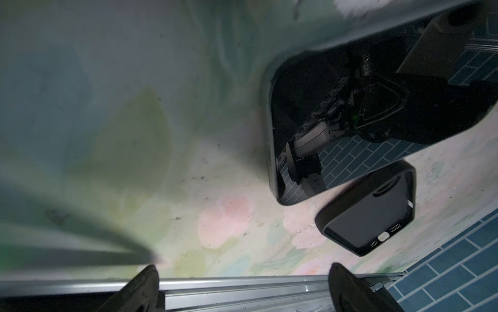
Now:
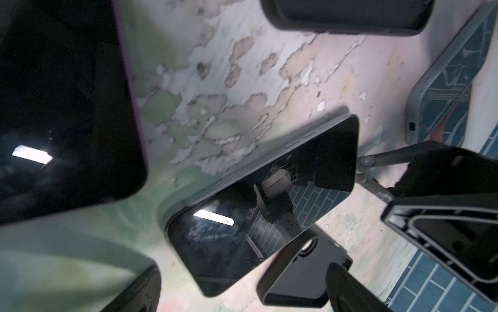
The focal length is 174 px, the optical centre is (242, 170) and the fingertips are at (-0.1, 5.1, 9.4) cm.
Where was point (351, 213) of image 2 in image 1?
[442, 161]
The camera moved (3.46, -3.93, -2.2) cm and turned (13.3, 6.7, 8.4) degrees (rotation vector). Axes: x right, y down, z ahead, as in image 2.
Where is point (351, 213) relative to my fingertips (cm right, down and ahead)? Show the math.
Same point in image 1: (442, 161)
Lens distortion: small
Corrected for the turn = (442, 161) rotated by (-13.3, -6.7, -8.4) degrees = (400, 176)
Disparity in x = 400 - 351 = 49 px
Pixels from centre = 400 - 242 = 158 px
Depth = (focal length * move right - pixels from centre * move ahead) / disparity = (174 * 3.46 - 158 * (-2.2)) / 49 = (602.04 - (-347.6)) / 49 = 949.64 / 49 = 19.4 cm
Right of the camera ≈ 12.2 cm
Down from the camera ≈ 4.4 cm
Offset = (right, down, depth) - fingertips = (12.2, 4.4, 19.4) - (-0.1, 5.1, 9.4) = (12.3, -0.7, 10.0) cm
Between the fingers? no
